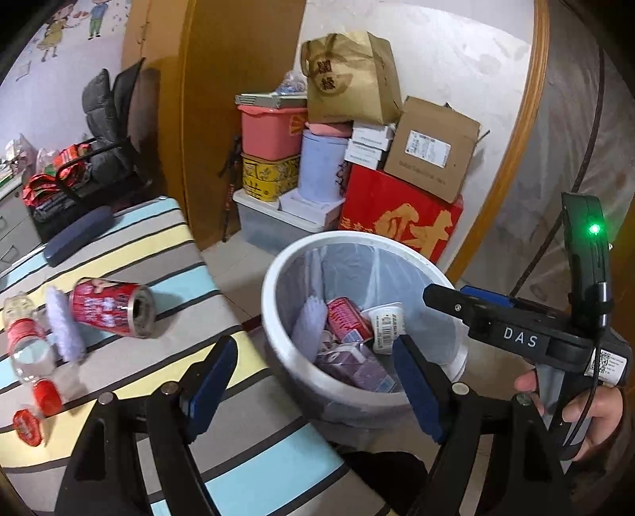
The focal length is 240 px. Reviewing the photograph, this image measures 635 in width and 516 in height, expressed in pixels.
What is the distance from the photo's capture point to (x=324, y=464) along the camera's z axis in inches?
5.46

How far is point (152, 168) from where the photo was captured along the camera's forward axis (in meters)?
0.725

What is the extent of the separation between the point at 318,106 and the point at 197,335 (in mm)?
762

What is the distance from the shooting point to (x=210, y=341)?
19.9 cm

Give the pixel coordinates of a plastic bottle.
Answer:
(28,341)

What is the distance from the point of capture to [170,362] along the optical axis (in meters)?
0.176

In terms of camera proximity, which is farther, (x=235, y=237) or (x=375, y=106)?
(x=235, y=237)

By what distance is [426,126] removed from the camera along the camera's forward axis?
0.542 meters

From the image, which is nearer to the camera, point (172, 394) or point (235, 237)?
point (172, 394)

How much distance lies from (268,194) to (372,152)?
1.396ft

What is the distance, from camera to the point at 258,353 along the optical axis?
0.202 meters

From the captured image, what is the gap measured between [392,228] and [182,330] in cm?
74.7

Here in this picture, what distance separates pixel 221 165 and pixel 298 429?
0.938m

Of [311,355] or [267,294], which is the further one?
[311,355]

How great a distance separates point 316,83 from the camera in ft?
1.911

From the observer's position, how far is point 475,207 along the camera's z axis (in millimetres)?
723

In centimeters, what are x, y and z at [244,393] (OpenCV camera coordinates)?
(-5.5, 9.5, 17.2)

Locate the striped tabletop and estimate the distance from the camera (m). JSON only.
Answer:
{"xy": [166, 261], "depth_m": 0.259}

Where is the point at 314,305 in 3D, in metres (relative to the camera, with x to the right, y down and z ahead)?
(0.001, 0.042, 0.327)
